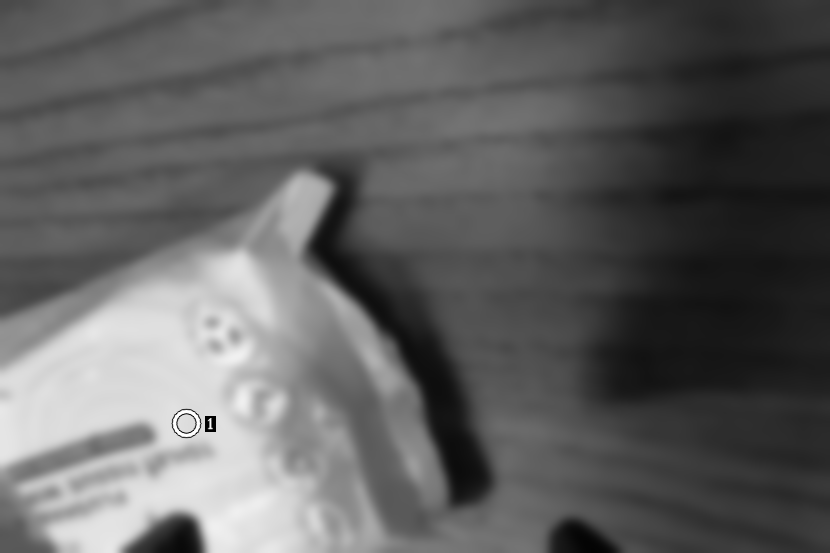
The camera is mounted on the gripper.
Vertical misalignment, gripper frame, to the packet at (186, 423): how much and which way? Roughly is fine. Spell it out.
Up by six millimetres

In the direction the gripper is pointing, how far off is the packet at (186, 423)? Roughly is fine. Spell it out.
Twenty-six millimetres

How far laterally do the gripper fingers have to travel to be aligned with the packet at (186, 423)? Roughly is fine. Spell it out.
Left by thirty-eight millimetres

